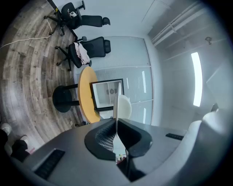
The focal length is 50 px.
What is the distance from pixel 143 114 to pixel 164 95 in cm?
109.1

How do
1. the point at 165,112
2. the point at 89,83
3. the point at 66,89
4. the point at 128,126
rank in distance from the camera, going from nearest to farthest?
the point at 128,126
the point at 89,83
the point at 66,89
the point at 165,112

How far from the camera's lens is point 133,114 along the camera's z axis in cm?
158.9

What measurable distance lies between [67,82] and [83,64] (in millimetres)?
578

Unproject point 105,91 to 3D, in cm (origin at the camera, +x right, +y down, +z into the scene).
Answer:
(-19.8, -1.4, 94.3)

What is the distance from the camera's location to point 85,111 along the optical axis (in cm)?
50.4

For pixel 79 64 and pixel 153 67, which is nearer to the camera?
pixel 79 64

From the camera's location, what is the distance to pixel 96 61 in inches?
51.00

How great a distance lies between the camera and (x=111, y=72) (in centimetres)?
137.0

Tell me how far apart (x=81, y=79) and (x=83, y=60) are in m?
0.732

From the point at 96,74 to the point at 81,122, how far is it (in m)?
1.473

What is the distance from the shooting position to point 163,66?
4.986 ft

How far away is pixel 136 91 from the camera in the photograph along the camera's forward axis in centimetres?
151.1

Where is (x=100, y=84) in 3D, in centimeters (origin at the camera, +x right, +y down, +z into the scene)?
(-27.5, -12.7, 91.3)

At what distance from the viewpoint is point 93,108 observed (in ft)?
2.407

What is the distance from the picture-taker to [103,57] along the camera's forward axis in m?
1.302

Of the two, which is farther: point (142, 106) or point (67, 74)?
point (142, 106)

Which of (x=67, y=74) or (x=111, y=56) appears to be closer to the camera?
(x=67, y=74)

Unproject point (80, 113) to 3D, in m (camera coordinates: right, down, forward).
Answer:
(-1.076, 0.628, 1.407)

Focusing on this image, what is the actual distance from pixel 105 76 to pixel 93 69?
0.357m

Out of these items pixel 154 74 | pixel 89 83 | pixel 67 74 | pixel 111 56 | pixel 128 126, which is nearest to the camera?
pixel 128 126

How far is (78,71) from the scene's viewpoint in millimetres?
1277

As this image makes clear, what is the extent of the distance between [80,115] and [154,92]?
95.31 inches
